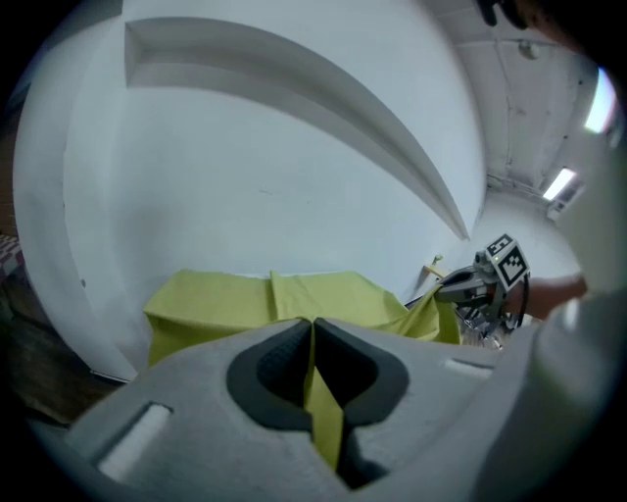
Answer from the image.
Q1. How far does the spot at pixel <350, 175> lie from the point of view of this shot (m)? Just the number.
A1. 0.617

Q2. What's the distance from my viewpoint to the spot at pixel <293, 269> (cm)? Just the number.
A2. 68.7

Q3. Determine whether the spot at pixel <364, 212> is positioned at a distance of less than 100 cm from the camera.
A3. Yes.

